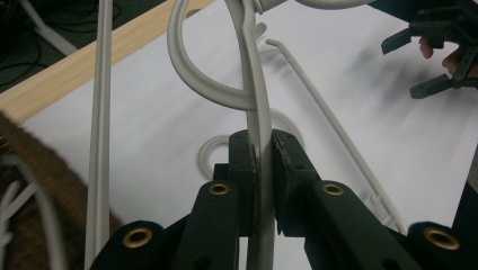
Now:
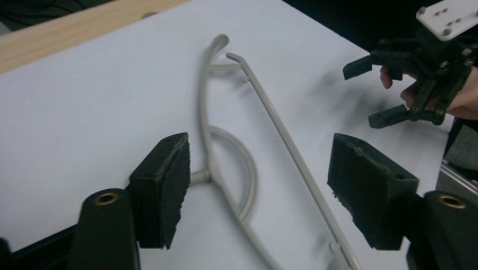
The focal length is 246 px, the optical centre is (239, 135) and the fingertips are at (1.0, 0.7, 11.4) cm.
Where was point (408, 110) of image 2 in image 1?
[450, 79]
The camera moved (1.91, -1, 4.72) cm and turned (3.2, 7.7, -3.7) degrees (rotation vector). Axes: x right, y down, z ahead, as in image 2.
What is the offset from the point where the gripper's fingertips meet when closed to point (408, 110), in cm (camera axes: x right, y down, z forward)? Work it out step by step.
In image 1: (450, 79)
Lens distortion: small
With the camera's turn undone = (450, 79) rotated by (-3.2, -7.7, 3.7) degrees = (399, 109)
Parallax in x = 399 - 408 = -9 px, too small to triangulate
Estimated depth ≈ 28.2 cm
Right of the camera ≈ 19.7 cm
Down from the camera ≈ -2.8 cm
From the fingertips = (right, down, depth) - fingertips = (19.7, -2.8, 28.2) - (1.0, 0.7, 11.4) = (18.7, -3.5, 16.8) cm
Would the fingertips close on that exact spot? no
